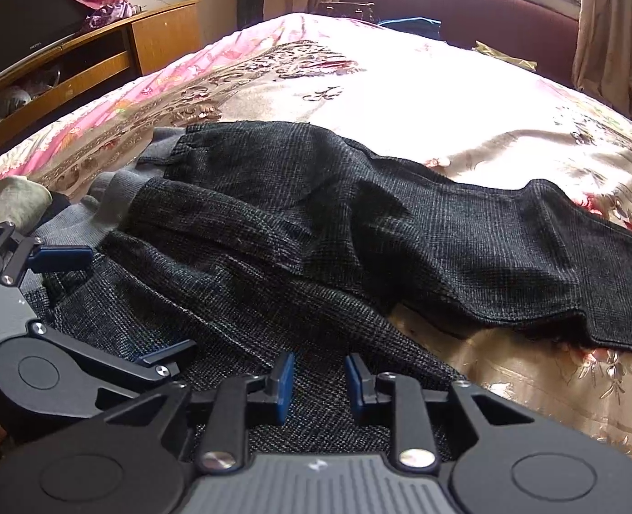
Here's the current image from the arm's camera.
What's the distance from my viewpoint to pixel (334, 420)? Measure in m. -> 0.166
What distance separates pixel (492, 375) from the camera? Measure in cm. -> 17.5
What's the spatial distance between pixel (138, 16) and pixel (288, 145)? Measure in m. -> 1.098
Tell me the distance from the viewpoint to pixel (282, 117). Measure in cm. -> 39.2
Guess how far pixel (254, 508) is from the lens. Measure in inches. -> 1.7
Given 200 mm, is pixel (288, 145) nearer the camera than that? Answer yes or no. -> no
